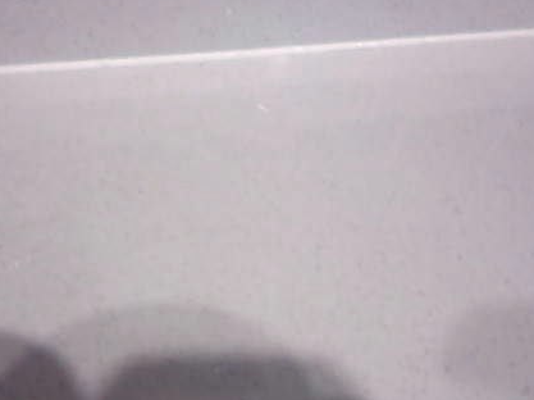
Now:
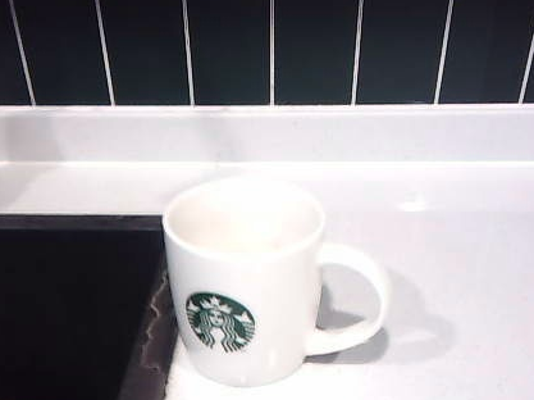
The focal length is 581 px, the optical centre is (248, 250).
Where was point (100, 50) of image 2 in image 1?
out of view
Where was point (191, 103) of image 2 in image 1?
out of view
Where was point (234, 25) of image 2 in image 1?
out of view
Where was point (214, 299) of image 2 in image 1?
out of view
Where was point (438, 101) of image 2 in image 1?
out of view
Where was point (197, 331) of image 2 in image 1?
out of view
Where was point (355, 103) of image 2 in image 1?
out of view
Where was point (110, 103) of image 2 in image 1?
out of view
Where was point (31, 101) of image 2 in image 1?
out of view
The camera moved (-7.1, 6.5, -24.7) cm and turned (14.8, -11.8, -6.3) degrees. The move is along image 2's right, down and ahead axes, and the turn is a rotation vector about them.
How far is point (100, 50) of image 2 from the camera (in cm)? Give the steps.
Same point in image 1: out of view, so can't triangulate
Estimated depth ≈ 53.9 cm
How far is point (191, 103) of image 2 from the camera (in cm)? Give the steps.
Same point in image 1: out of view, so can't triangulate
Estimated depth ≈ 56.4 cm
